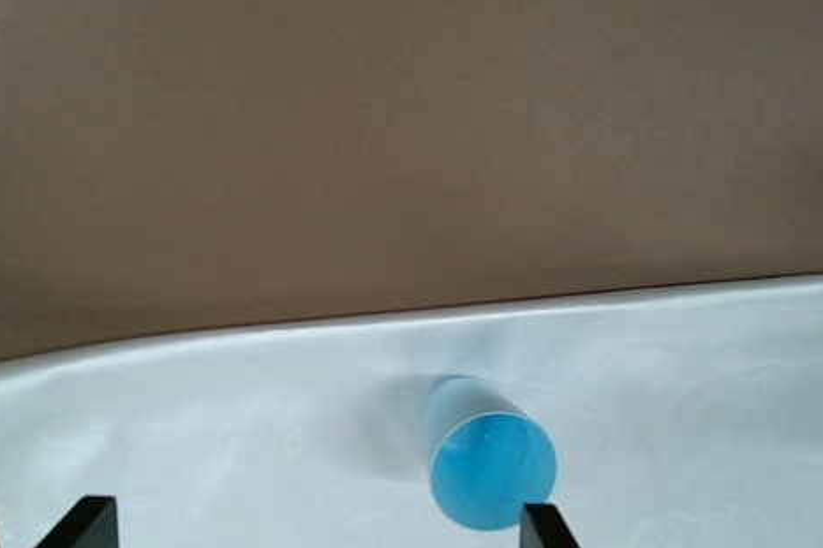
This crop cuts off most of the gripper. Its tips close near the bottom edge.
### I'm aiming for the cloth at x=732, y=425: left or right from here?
Confirmed: right.

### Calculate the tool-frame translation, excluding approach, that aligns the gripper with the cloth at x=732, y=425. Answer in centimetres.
Move 27.7 cm to the right and 7.5 cm down.

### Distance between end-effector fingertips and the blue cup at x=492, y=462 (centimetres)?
It measures 30.9 cm.

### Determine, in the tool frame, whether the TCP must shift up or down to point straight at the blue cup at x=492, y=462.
Go down.

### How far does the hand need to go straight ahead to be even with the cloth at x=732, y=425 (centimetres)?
32.2 cm in the pointing direction.

